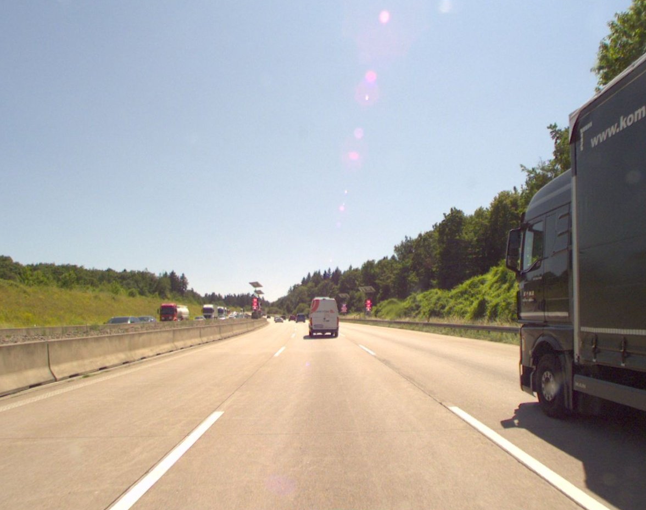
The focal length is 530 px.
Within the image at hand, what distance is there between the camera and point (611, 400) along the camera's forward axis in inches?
231

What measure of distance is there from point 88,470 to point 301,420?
3097 mm

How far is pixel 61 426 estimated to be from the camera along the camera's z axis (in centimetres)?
743

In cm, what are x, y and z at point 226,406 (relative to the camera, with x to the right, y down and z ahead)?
(-165, 257, 887)

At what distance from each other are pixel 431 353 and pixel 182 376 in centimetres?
961

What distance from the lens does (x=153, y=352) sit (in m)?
21.2

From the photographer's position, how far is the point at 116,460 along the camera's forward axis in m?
5.55

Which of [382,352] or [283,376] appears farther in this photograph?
[382,352]

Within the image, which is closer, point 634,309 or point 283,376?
point 634,309

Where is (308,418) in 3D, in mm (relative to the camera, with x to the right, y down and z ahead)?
(-214, 2418, 7755)

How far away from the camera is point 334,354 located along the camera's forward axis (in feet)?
66.2

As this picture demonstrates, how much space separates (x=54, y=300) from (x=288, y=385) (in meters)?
70.1

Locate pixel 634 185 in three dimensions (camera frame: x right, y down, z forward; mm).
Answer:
(3121, -664, 5458)

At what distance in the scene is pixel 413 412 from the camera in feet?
26.1

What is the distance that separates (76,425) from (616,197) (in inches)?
297

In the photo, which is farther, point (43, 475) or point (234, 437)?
point (234, 437)

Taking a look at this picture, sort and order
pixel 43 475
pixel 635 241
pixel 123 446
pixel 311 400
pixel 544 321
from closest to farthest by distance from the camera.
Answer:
pixel 43 475, pixel 635 241, pixel 123 446, pixel 544 321, pixel 311 400

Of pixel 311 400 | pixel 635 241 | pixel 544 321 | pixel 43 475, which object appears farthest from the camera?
pixel 311 400

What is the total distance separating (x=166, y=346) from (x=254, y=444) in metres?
18.5

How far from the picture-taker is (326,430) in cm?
681

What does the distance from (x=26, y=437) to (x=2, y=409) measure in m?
2.76

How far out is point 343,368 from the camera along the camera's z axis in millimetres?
14894

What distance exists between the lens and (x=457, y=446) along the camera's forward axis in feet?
19.2
